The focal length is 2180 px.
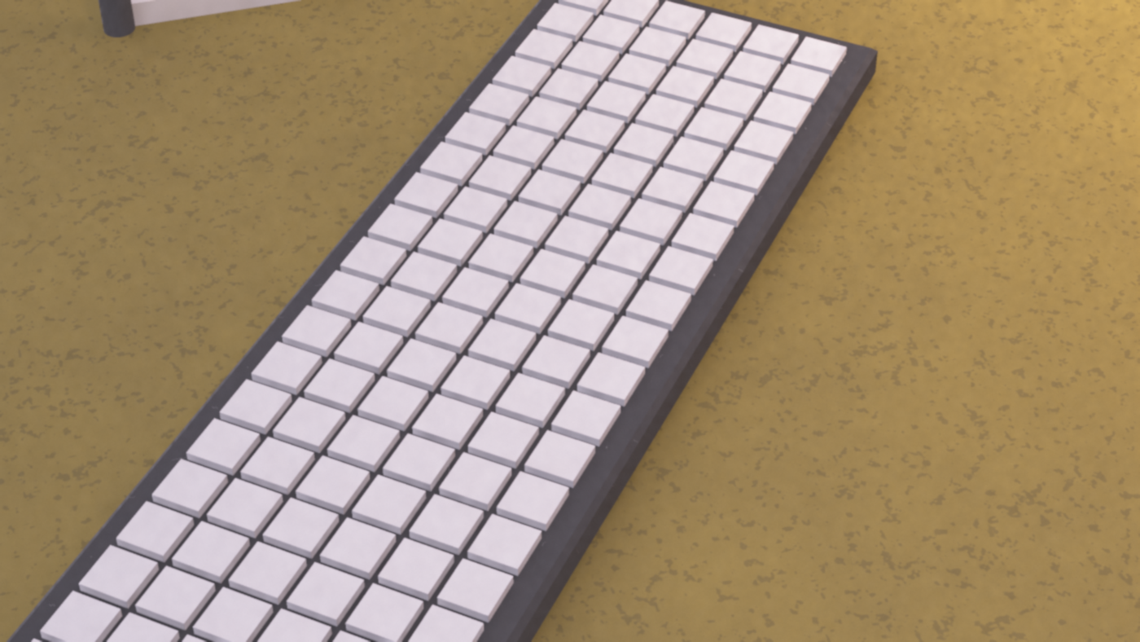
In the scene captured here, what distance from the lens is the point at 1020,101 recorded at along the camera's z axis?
2.680 ft

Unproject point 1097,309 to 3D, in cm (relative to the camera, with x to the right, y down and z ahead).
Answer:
(17.7, -0.4, 73.1)

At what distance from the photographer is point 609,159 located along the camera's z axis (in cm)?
76.4

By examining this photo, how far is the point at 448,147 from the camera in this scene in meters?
0.77

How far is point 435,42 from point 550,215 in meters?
0.13

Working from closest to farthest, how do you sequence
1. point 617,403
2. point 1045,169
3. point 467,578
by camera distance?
point 467,578, point 617,403, point 1045,169

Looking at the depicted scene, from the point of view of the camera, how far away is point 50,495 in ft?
2.20

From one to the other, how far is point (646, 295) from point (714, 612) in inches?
4.79

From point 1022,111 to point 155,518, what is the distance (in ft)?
1.19

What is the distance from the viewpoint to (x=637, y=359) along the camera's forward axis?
690 mm

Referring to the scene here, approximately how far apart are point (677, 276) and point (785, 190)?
0.207 feet

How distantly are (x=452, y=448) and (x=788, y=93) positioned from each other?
0.702 ft

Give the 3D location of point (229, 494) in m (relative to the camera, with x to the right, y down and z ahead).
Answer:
(-0.101, 0.051, 0.646)

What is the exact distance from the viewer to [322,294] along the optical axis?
2.336 ft

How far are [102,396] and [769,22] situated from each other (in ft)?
0.97

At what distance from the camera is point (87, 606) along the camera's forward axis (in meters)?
0.61

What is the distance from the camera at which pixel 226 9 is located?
86.1 centimetres

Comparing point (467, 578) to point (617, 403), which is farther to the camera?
point (617, 403)

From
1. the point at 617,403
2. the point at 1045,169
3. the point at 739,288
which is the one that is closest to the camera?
the point at 617,403

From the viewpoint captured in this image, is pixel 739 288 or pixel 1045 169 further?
pixel 1045 169

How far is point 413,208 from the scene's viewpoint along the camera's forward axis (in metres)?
0.75

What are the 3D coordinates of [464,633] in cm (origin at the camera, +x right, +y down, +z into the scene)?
(-2.9, 8.7, 60.7)

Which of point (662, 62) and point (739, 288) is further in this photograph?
point (662, 62)
